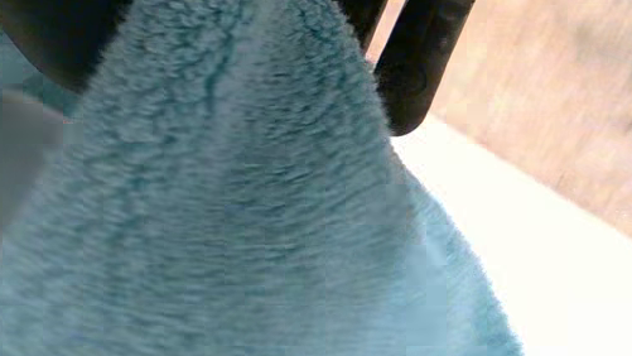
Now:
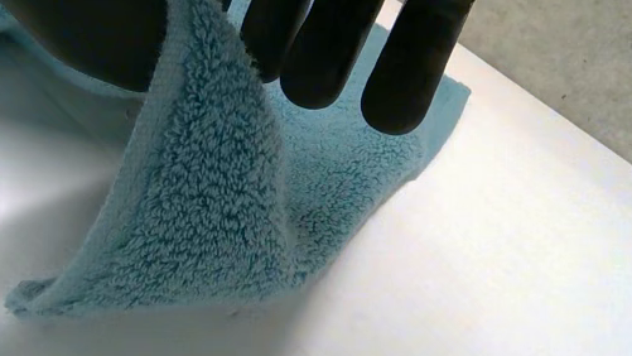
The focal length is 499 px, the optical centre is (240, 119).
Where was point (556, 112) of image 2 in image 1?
[555, 198]
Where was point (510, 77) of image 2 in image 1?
[502, 161]
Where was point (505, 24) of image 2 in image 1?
[491, 108]
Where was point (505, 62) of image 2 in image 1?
[495, 146]
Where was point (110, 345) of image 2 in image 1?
out of view
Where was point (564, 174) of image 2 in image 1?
[581, 292]
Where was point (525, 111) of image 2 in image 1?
[525, 208]
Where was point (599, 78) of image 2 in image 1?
[595, 161]
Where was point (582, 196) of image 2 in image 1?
[605, 321]
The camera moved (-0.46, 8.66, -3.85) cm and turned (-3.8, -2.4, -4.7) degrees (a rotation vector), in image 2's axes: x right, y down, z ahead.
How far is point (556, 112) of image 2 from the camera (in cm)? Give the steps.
Same point in image 1: (555, 198)
Lens distortion: small
Corrected for the turn = (555, 198) rotated by (3.8, 2.4, 4.7) degrees = (575, 193)
Disparity in y = 193 - 112 = 81 px
Pixels from centre = 193 - 119 = 74 px
Depth = (focal length · move down - pixels from centre · move ahead) / disparity = (499 · 8.66 - 74 · (-3.85)) / 81 = (4321.34 - (-284.9)) / 81 = 4606.24 / 81 = 56.9 cm
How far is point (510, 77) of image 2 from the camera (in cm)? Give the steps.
Same point in image 1: (502, 161)
Lens distortion: small
Corrected for the turn = (502, 161) rotated by (3.8, 2.4, 4.7) degrees = (525, 151)
Disparity in y = 151 - 77 = 74 px
Pixels from centre = 151 - 119 = 32 px
Depth = (focal length · move down - pixels from centre · move ahead) / disparity = (499 · 8.66 - 32 · (-3.85)) / 74 = (4321.34 - (-123.2)) / 74 = 4444.54 / 74 = 60.1 cm
